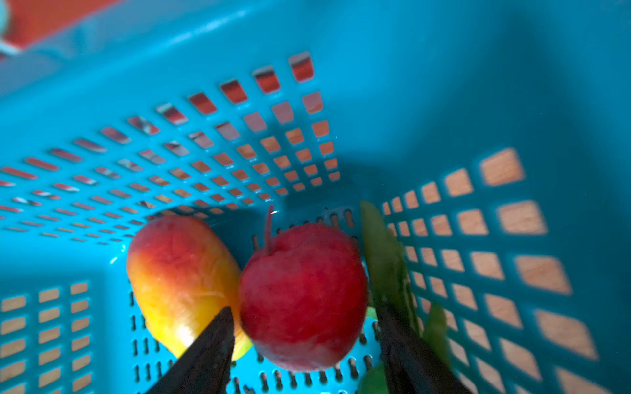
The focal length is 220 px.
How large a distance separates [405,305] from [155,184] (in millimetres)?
138

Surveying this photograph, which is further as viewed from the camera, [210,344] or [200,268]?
[200,268]

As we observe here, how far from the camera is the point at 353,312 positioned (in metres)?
0.094

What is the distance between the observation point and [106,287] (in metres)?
0.163

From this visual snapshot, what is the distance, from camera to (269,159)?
4.09 inches

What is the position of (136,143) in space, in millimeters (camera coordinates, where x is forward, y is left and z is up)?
(77, 60, 15)

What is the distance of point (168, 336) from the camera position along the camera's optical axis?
0.111 meters

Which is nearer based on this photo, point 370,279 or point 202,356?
point 202,356

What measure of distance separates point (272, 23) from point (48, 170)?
0.097 m

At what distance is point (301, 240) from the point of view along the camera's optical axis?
105mm

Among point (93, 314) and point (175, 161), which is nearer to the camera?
point (175, 161)

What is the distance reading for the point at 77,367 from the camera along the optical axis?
0.149 m

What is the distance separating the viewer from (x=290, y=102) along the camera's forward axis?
72 millimetres

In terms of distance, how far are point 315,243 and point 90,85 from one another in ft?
0.287

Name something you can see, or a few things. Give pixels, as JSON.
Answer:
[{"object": "green leaf", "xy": [385, 259]}, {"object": "stem", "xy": [268, 231]}]

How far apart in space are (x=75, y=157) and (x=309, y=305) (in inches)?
3.92

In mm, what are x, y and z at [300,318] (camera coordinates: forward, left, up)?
(88, 3, -48)

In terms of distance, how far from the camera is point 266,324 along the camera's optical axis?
0.090 m
